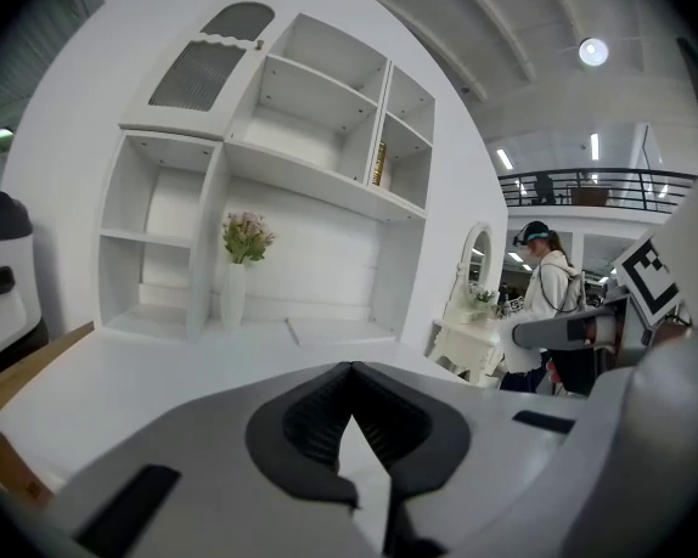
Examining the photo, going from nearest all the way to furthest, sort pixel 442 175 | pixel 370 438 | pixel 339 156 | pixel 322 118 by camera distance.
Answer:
pixel 370 438 → pixel 322 118 → pixel 339 156 → pixel 442 175

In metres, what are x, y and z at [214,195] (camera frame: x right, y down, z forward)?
(-0.342, -0.213, 0.382)

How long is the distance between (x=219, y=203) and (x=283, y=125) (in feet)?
1.296

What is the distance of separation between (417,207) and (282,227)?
501 mm

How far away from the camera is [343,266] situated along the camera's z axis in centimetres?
79.1

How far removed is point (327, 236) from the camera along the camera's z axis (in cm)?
73.3

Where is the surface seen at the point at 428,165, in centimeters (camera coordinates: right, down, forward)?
(32.1, -45.5, 63.5)

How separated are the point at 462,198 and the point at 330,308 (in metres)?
1.222

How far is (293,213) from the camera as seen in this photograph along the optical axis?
0.650m

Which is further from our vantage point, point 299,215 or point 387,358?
point 299,215

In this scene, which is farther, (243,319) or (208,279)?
(243,319)

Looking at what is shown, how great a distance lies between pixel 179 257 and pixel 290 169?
18.67 inches

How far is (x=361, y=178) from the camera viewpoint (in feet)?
1.689

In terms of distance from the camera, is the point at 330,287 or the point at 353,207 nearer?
the point at 353,207

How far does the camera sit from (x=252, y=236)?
0.490 meters

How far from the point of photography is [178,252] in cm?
48.7

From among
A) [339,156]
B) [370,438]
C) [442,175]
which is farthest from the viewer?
[442,175]

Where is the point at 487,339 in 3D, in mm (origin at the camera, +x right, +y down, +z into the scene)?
(809, 361, 907)

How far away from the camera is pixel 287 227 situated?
0.652m

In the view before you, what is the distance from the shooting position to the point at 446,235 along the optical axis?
1.120m

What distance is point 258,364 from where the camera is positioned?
388 millimetres

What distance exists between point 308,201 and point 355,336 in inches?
21.36

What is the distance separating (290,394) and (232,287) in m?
0.517
